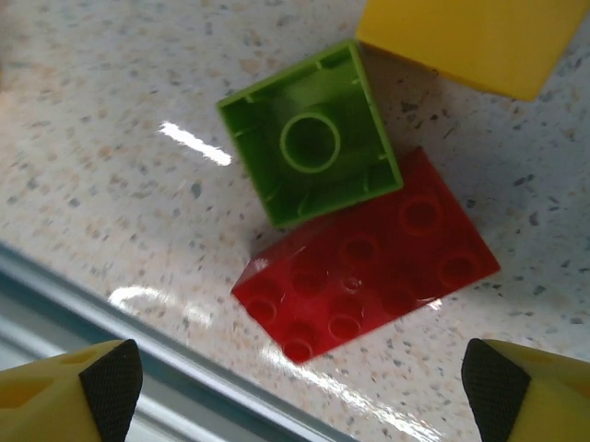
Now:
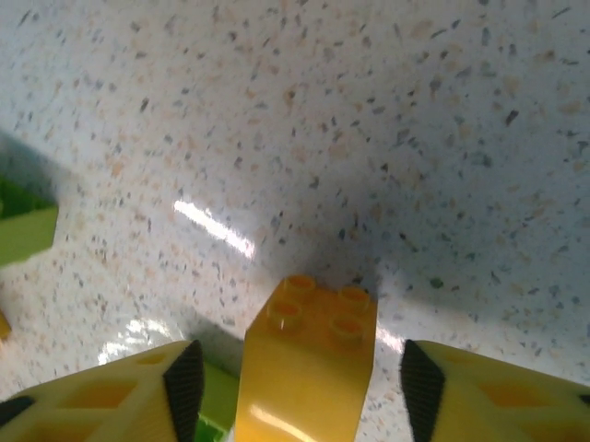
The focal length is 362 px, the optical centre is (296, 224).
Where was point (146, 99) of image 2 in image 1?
out of view
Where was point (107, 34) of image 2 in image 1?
out of view
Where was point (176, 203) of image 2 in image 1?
out of view
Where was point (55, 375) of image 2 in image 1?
[71, 137]
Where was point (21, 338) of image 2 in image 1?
[16, 83]
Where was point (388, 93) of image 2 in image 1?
out of view
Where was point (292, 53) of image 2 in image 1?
out of view
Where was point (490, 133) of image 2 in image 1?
out of view
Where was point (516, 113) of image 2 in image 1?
out of view
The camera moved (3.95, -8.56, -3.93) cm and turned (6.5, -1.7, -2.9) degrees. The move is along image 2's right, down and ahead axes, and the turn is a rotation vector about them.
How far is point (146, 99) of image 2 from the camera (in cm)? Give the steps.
Match in image 1: out of view, so can't triangulate
Depth by eye ≈ 11.1 cm
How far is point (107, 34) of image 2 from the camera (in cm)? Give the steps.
Match in image 1: out of view, so can't triangulate
Depth by eye ≈ 10.8 cm
